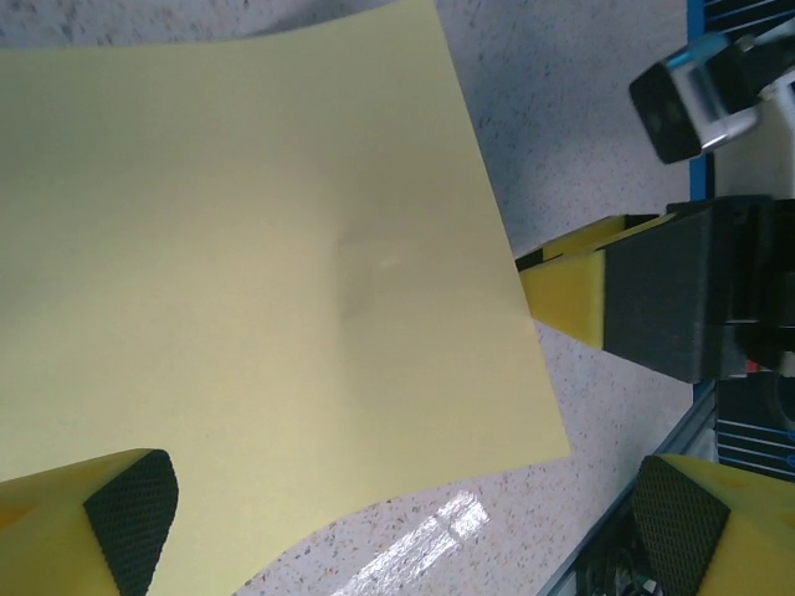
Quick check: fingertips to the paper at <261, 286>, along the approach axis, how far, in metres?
The paper at <261, 286>: 0.098 m.
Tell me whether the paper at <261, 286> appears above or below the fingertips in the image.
In the image, the paper at <261, 286> is above the fingertips.
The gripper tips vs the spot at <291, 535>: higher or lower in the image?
In the image, the gripper tips appear higher than the spot at <291, 535>.
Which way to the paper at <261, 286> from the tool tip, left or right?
Confirmed: left.
